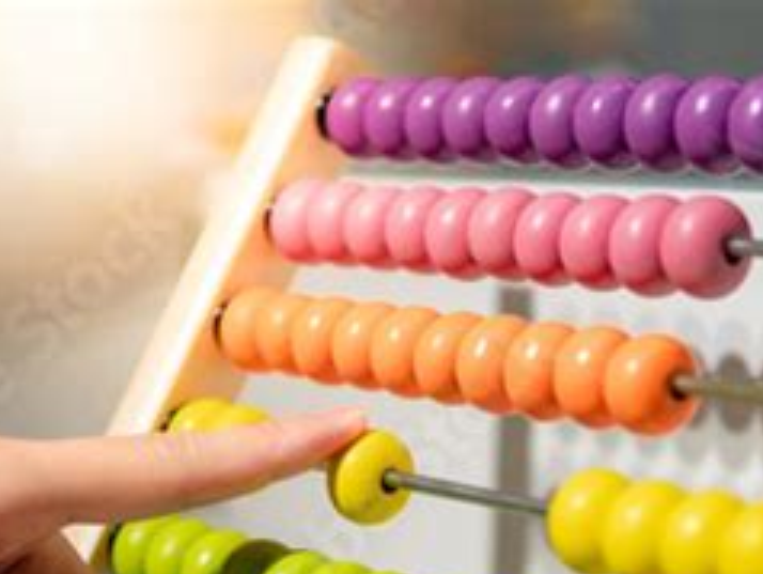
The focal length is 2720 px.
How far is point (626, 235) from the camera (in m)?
0.469
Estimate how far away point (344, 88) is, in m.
0.531
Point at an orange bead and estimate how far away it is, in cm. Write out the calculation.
Pixel: (649, 386)
Opposite edges: (649, 434), (652, 335)
Span in the image = √((652 − 649)² + (434 − 335)²) = 99 px
Actual span ≈ 1.7 cm
Distance = focal length × actual span ÷ span in the image = 2720 × 1.7 ÷ 99 = 46.7 cm
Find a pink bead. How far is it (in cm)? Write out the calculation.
Pixel: (703, 248)
Opposite edges: (700, 296), (710, 197)
Span in the image = √((710 − 700)² + (296 − 197)²) = 100 px
Actual span ≈ 1.7 cm
Distance = focal length × actual span ÷ span in the image = 2720 × 1.7 ÷ 100 = 46.2 cm
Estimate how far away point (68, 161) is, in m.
0.621
